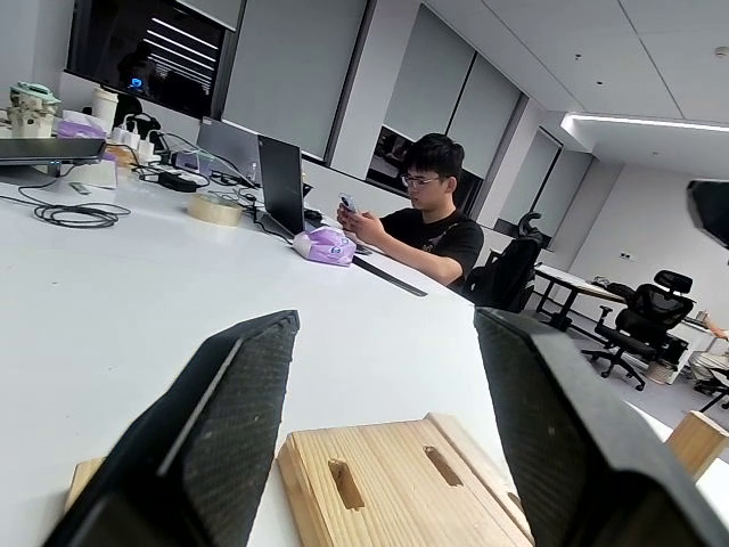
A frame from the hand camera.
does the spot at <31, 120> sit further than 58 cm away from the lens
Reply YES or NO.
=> YES
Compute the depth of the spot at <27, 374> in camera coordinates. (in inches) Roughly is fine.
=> Approximately 9 in
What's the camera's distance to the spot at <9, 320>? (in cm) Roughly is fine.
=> Approximately 28 cm
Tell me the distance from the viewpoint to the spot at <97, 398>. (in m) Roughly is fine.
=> Approximately 0.24 m
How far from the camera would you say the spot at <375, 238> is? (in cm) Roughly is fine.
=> Approximately 113 cm
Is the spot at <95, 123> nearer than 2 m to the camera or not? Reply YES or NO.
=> YES
